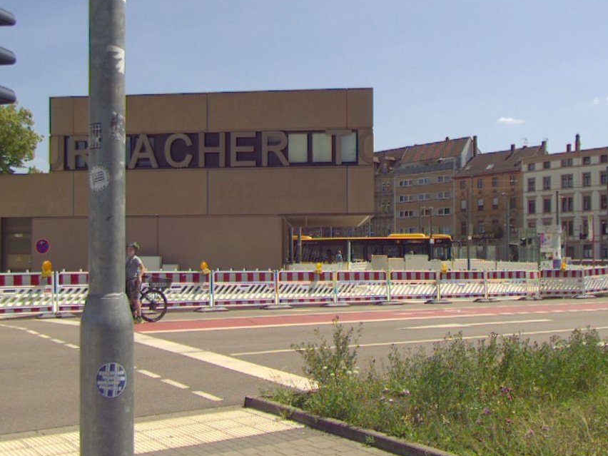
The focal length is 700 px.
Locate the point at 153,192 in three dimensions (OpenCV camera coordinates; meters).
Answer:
(-5.95, -1.35, 27.34)

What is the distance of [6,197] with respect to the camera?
2741 cm

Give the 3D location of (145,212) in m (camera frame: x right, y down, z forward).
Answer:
(-6.31, -0.59, 27.35)

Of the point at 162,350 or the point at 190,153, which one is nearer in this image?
the point at 162,350

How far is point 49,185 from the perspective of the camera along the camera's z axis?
27471 millimetres

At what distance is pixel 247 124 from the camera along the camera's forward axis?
27383 millimetres

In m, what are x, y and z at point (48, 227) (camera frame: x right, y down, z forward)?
(-10.23, -0.03, 27.39)

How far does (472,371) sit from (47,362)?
5.23 m

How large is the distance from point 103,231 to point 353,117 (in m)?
25.7

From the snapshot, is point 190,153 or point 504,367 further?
point 190,153

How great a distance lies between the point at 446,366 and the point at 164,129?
23333 mm

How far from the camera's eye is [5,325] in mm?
12419

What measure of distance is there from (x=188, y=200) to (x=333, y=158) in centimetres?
586

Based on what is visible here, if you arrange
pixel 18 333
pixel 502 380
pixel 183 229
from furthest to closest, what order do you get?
pixel 183 229 > pixel 18 333 > pixel 502 380

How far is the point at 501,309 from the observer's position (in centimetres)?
1848

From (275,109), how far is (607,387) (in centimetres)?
2153

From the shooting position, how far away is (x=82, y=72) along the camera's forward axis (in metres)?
1.99

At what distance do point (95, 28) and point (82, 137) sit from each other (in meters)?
0.31

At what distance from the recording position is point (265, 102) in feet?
89.7

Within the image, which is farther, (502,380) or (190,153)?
(190,153)

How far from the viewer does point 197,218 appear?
2731 centimetres

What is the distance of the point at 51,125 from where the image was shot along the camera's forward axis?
90.4 ft

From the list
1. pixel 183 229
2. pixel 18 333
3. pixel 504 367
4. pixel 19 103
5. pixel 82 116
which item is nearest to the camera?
pixel 82 116
